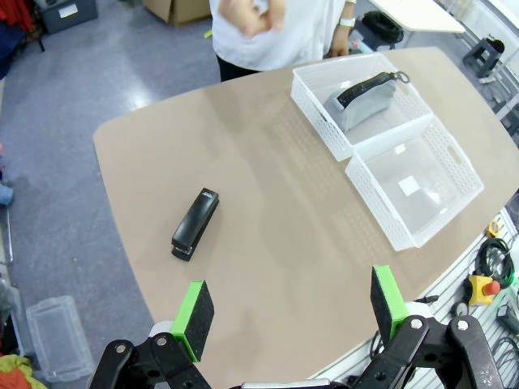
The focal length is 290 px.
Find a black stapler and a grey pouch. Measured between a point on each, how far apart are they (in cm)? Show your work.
Black stapler: pixel (195, 224), depth ≈ 43.6 cm
Grey pouch: pixel (365, 100), depth ≈ 59.9 cm
Gap across the image ≈ 41.7 cm
Depth gap = 59.9 − 43.6 = 16.3 cm
Distance = √(gap across the image² + depth gap²) = √(41.7² + 16.3²) = 44.8 cm
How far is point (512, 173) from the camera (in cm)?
69.5
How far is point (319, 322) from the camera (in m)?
0.454
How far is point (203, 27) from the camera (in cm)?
206.9
